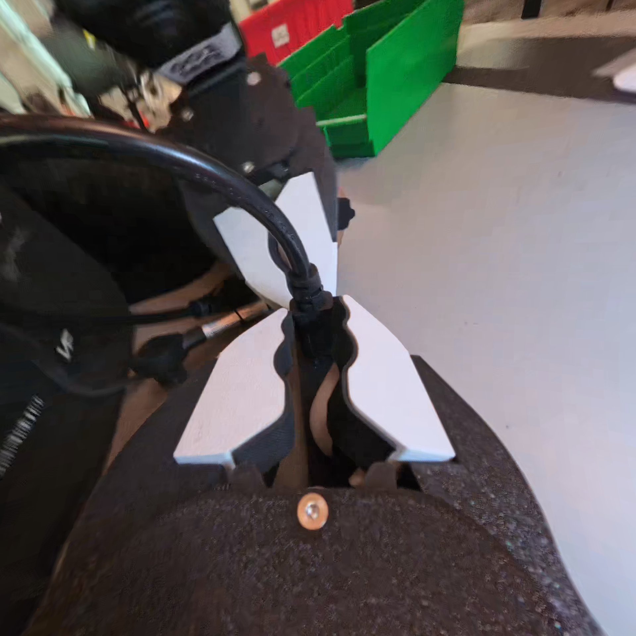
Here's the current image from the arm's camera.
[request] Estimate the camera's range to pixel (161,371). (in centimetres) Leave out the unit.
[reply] 19.6
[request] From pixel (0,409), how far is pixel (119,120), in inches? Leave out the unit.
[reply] 174.4
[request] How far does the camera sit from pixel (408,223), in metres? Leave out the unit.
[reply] 0.249
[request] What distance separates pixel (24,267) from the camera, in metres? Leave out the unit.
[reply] 0.222
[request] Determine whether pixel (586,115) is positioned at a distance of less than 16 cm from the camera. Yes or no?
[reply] no
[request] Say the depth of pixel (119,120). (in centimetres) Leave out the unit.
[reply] 318.3
